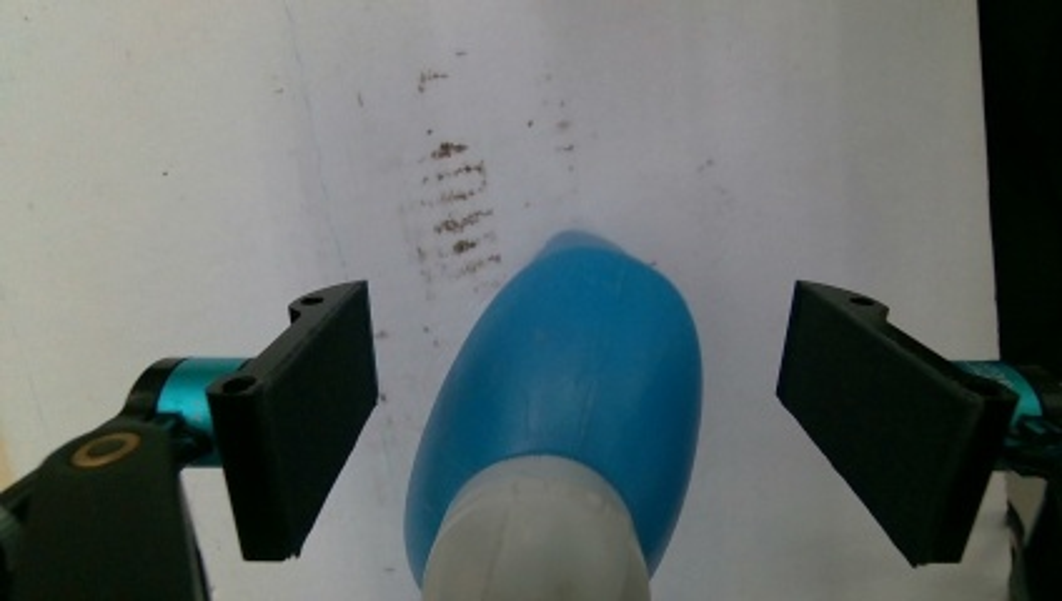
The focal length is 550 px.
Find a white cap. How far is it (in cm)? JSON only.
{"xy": [537, 542], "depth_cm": 7.4}
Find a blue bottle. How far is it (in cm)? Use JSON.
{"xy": [554, 464], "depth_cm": 8.6}
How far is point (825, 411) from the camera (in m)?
0.096
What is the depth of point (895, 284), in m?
0.250
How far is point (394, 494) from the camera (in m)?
0.278
